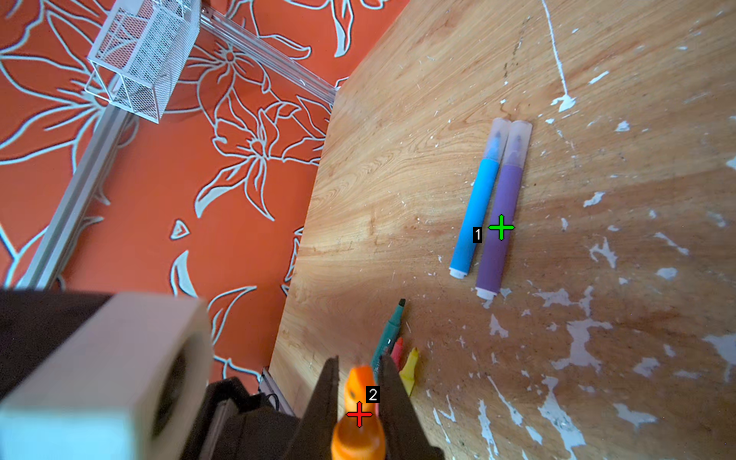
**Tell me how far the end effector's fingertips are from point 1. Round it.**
Estimated at 16 centimeters.

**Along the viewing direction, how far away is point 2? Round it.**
8 centimeters.

